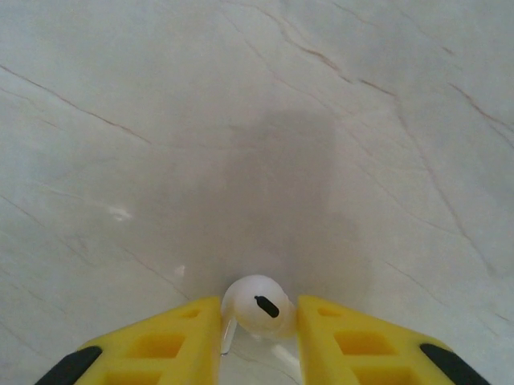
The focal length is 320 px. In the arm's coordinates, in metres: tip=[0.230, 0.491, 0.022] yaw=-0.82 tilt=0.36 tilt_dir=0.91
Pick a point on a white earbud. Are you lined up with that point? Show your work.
White earbud: at (255, 303)
Going straight down, the gripper lands at: (258, 312)
Gap right in the image: about 0.001 m
Gap up in the image: about 0.005 m
Image right, in the arm's axes = (cos(yaw), sin(yaw)) = (cos(-0.82), sin(-0.82)) = (0.682, -0.731)
Image up, in the arm's axes = (-sin(yaw), cos(yaw)) = (0.731, 0.682)
Move = gap right * image right + gap up * image up = 0.001 * (0.682, -0.731) + 0.005 * (0.731, 0.682) = (0.004, 0.003) m
New position = tip + move = (0.230, 0.491) + (0.004, 0.003) = (0.234, 0.494) m
Distance to move = sqrt(0.004^2 + 0.003^2) = 0.005 m
Lined up (within 0.02 m)? 0.005 < 0.02, so yes
